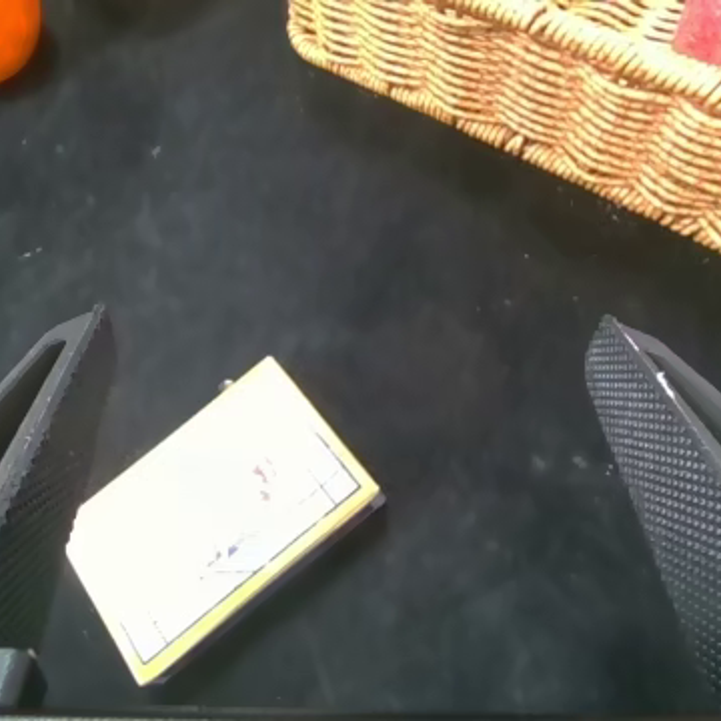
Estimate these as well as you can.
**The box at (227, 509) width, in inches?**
around 2.5 in

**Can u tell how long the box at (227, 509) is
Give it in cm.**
around 9.7 cm

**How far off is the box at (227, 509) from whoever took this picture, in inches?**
around 8.4 in

